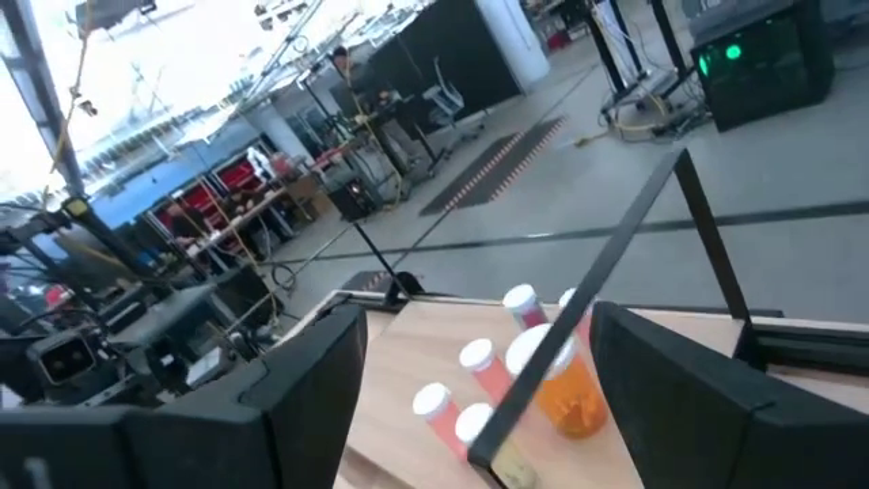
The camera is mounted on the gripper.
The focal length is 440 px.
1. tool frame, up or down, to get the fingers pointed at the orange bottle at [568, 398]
down
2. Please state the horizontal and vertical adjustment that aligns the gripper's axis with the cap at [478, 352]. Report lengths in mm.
23 right and 126 down
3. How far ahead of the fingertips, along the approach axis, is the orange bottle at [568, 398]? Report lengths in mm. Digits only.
125
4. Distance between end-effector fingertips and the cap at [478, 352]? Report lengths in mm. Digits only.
215
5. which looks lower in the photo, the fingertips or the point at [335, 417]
the point at [335, 417]
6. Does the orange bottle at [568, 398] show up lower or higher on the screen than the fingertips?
lower
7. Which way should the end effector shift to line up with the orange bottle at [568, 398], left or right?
right
